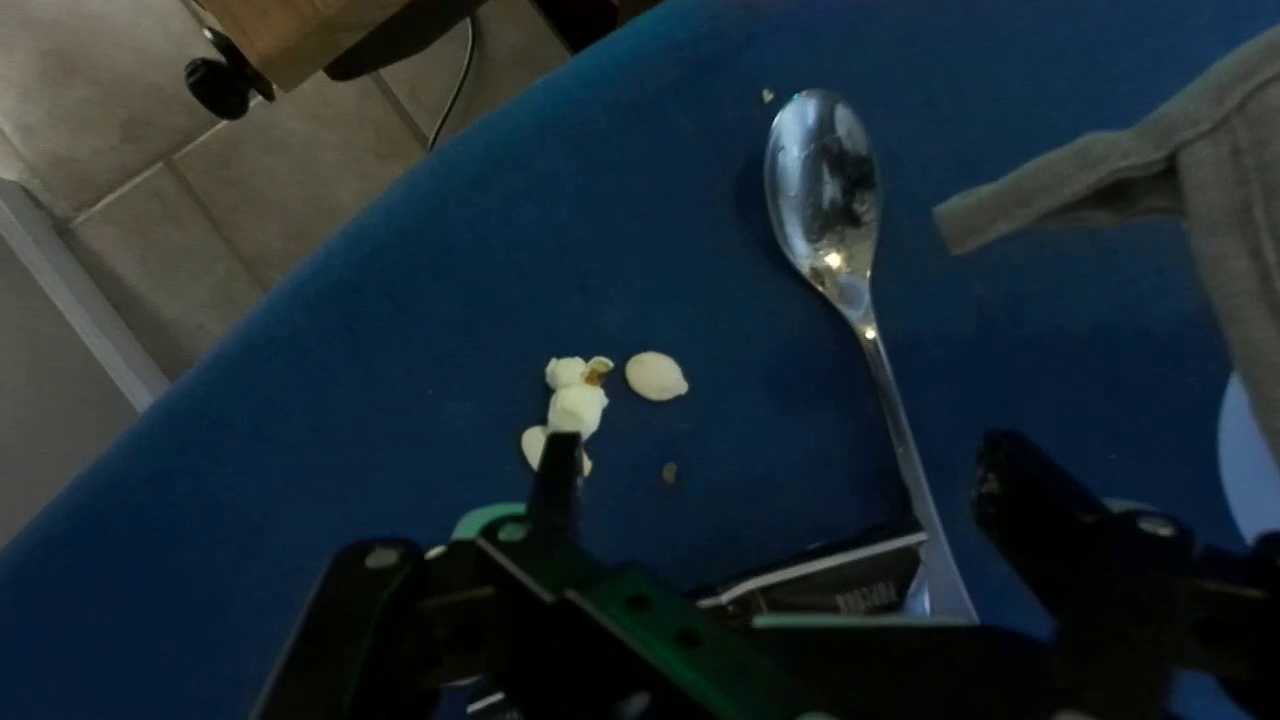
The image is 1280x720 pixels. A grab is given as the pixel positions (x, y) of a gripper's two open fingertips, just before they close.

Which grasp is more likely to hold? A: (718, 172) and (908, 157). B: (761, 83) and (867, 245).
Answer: A

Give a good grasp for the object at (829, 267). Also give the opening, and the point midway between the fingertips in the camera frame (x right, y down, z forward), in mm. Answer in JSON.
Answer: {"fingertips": [[718, 211], [907, 152]], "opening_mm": 57, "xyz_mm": [48, -52, 207]}

